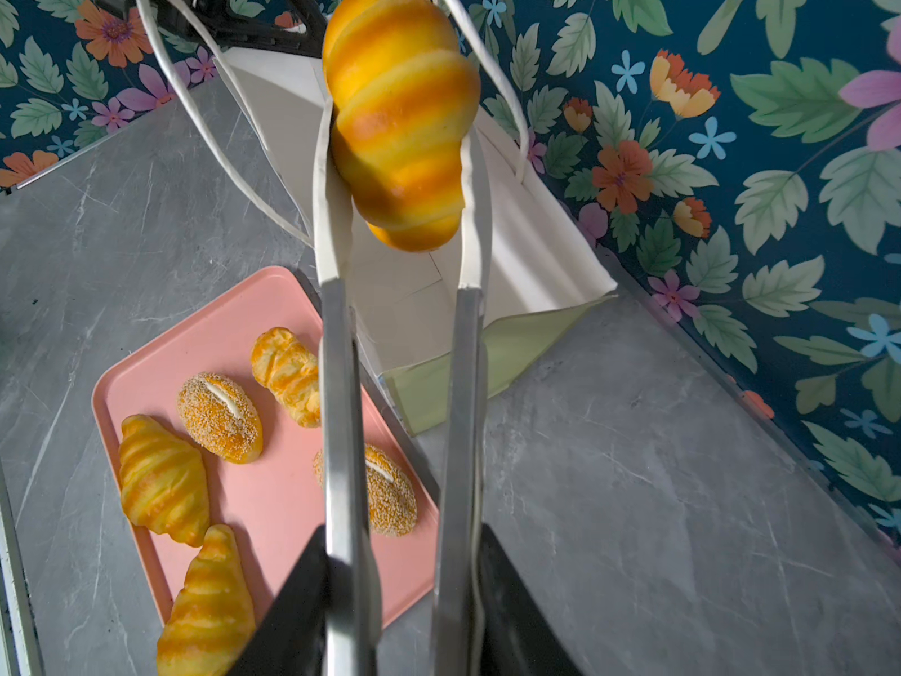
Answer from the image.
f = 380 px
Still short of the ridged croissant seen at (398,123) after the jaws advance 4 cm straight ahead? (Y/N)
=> Y
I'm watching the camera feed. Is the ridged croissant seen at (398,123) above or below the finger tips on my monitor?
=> above
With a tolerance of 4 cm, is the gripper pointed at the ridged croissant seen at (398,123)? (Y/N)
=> N
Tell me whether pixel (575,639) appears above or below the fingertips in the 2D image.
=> below
